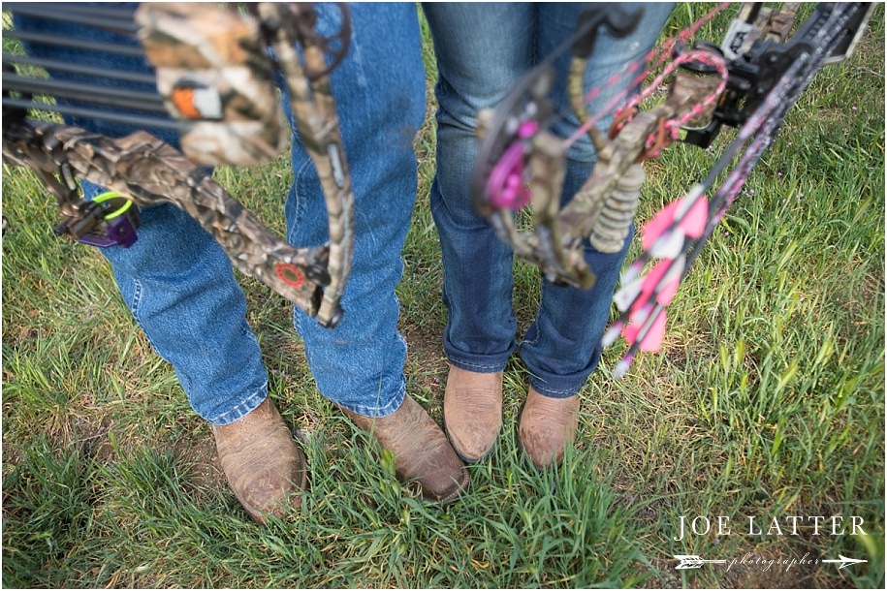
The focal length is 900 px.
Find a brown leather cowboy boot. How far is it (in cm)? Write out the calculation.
Location: (418, 451)
Endpoints: (345, 409), (460, 492)
Apparent size = sqrt((460 - 345)^2 + (492 - 409)^2) = 142 px
True size ≈ 20.5 cm
Depth = focal length * true size / apparent size = 900 * 20.5 / 142 = 129.9 cm
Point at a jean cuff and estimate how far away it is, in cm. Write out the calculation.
Location: (241, 408)
Endpoints: (214, 424), (267, 392)
Apparent size = sqrt((267 - 214)^2 + (424 - 392)^2) = 62 px
True size ≈ 9.1 cm
Depth = focal length * true size / apparent size = 900 * 9.1 / 62 = 132.1 cm
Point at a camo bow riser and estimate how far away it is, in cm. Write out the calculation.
Location: (600, 189)
Endpoints: (526, 259), (697, 53)
Apparent size = sqrt((697 - 526)^2 + (259 - 53)^2) = 268 px
True size ≈ 26.1 cm
Depth = focal length * true size / apparent size = 900 * 26.1 / 268 = 87.6 cm
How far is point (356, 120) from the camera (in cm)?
97.1
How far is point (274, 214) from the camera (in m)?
1.691
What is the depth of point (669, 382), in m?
1.373
